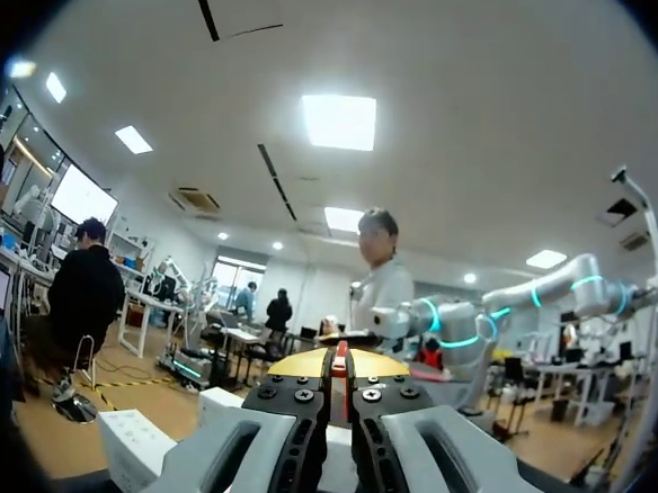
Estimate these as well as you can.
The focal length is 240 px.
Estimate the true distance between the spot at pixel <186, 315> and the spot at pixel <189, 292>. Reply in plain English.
The straight-line distance between the spot at pixel <186, 315> and the spot at pixel <189, 292> is 0.28 m.
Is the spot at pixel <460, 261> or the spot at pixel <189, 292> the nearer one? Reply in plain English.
Of the spot at pixel <460, 261> and the spot at pixel <189, 292>, nearest the camera position is the spot at pixel <189, 292>.
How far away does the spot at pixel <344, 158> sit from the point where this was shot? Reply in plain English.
The distance between the lens and the spot at pixel <344, 158> is 2.31 m.
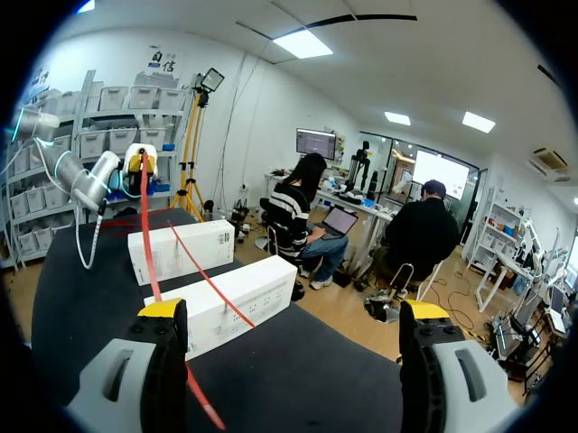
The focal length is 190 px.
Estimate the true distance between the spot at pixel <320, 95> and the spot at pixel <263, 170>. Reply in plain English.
The straight-line distance between the spot at pixel <320, 95> and the spot at pixel <263, 170> is 2.19 m.
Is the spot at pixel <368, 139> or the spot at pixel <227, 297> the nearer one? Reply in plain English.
Of the spot at pixel <368, 139> and the spot at pixel <227, 297>, nearest the camera position is the spot at pixel <227, 297>.
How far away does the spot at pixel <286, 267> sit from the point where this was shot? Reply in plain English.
The distance between the lens and the spot at pixel <286, 267> is 0.36 m.
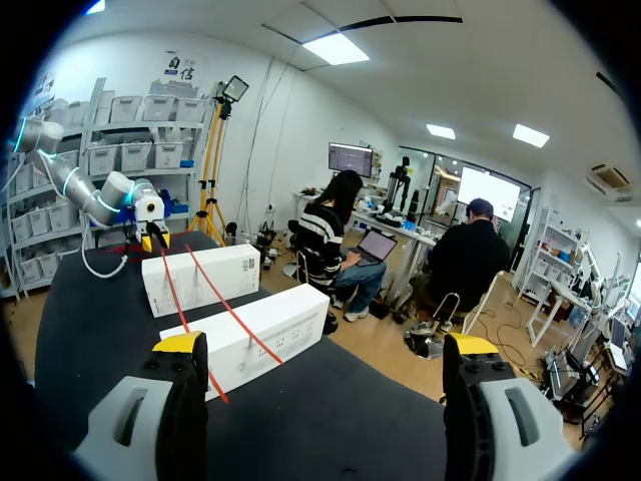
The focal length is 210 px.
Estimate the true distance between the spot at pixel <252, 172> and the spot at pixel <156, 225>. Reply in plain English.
The straight-line distance between the spot at pixel <252, 172> and the spot at pixel <156, 225> is 2.40 m.
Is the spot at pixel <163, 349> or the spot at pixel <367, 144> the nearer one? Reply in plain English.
Of the spot at pixel <163, 349> and the spot at pixel <367, 144>, nearest the camera position is the spot at pixel <163, 349>.
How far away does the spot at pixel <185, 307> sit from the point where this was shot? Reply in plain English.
The distance between the lens and the spot at pixel <185, 307> is 0.37 m.
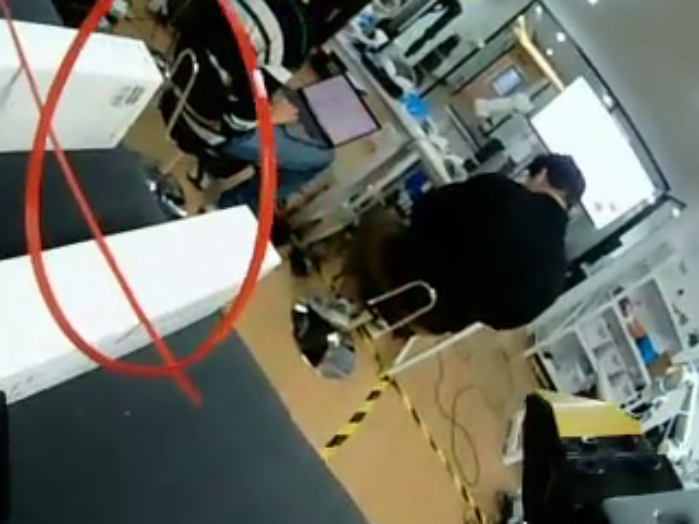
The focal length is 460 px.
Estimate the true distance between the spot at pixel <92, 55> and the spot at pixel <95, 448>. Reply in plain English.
The straight-line distance between the spot at pixel <92, 55> and the spot at pixel <95, 448> is 0.33 m.
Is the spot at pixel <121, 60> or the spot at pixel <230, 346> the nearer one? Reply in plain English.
Of the spot at pixel <121, 60> and the spot at pixel <230, 346>, nearest the camera position is the spot at pixel <121, 60>.
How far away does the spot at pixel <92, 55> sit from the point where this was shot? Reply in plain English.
The distance between the lens and the spot at pixel <92, 55> is 0.33 m.
